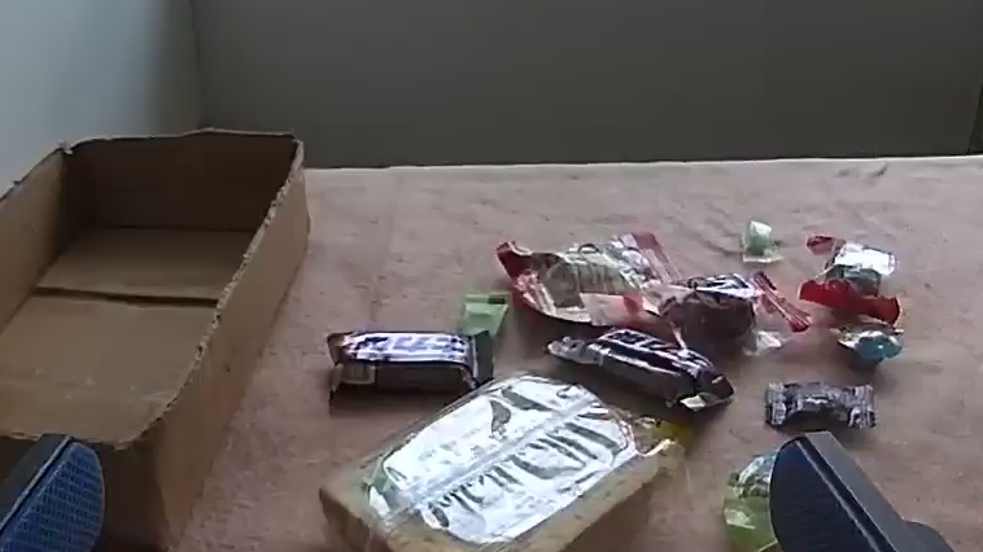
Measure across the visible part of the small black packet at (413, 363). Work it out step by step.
Actual size ≈ 7.6 cm
Endpoints: (332, 362), (491, 364)
Size in the image = sqrt((491 - 332)^2 + (364 - 362)^2) = 159 px
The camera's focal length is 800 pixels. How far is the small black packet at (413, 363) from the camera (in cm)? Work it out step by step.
Distance from the camera = focal length * actual size / size in the image = 800 * 7.6 / 159 = 38.2 cm
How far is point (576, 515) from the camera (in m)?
0.253
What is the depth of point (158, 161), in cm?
47.8
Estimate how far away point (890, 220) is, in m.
0.483
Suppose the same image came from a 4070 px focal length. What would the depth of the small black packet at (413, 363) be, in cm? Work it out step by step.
Distance from the camera = focal length * actual size / size in the image = 4070 * 7.6 / 159 = 194.5 cm
